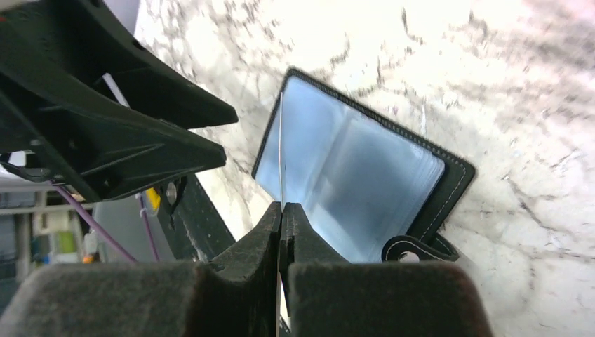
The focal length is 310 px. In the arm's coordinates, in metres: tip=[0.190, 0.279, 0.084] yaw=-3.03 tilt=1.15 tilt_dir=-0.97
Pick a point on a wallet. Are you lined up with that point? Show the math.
Wallet: pixel (377, 182)
Going straight down, the gripper lands at: (359, 203)
Offset right in the image ≈ 0.013 m
Offset up in the image ≈ 0.013 m
Image right, in the arm's axes = (cos(yaw), sin(yaw)) = (cos(-3.03), sin(-3.03)) = (-0.994, -0.111)
Image up, in the arm's axes = (-sin(yaw), cos(yaw)) = (0.111, -0.994)
Move = offset right × image right + offset up × image up = 0.013 × (-0.994, -0.111) + 0.013 × (0.111, -0.994) = (-0.011, -0.014) m
Goal = tip + move = (0.190, 0.279) + (-0.011, -0.014) = (0.179, 0.265) m
Distance to move = √((-0.011)² + (-0.014)²) = 0.018 m
Lined up (within 0.02 m)? 0.018 < 0.02, so yes
